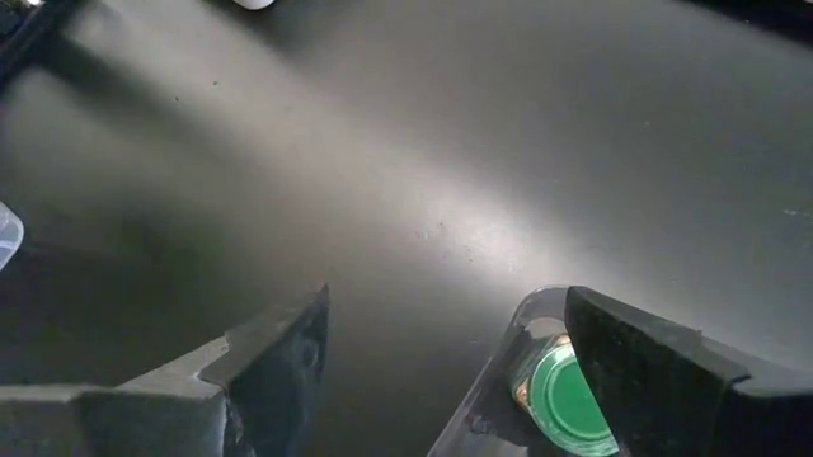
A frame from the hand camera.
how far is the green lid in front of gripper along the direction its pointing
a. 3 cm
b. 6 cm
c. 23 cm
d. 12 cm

a

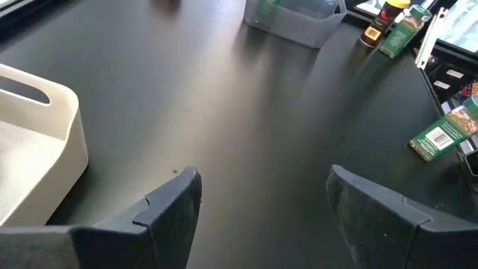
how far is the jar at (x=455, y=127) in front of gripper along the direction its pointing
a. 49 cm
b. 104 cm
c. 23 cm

c

